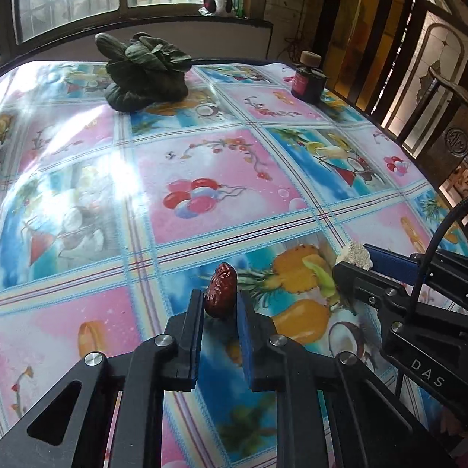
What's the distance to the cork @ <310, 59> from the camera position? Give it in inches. around 10.5 in
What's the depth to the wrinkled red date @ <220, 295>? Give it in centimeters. around 11.8 cm
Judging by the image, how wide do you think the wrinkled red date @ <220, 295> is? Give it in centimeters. around 1.6 cm
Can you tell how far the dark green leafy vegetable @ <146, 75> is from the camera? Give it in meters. around 0.236 m
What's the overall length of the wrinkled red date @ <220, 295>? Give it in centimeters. around 3.2 cm
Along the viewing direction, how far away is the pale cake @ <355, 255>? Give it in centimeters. around 14.3 cm
